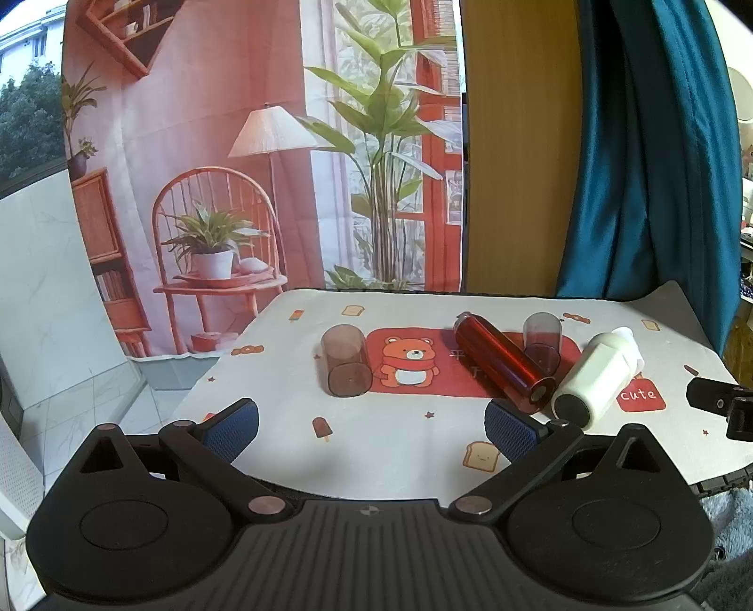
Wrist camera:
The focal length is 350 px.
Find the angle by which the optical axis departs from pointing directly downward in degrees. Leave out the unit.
63
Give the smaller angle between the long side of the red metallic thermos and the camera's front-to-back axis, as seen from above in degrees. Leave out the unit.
22
